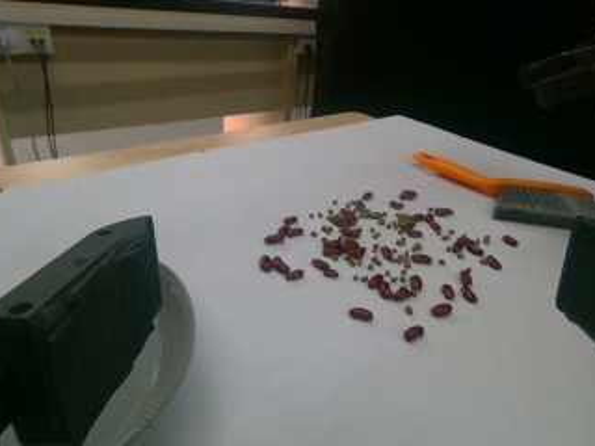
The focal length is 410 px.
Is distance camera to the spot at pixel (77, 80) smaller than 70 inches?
Yes.
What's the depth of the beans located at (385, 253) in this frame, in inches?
12.7 inches.
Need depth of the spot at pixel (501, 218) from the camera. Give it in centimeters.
40.0 centimeters.
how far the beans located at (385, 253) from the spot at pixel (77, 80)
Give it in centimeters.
137.6 centimeters.
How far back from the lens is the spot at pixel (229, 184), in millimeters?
415 millimeters.
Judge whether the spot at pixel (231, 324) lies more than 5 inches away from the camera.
Yes.
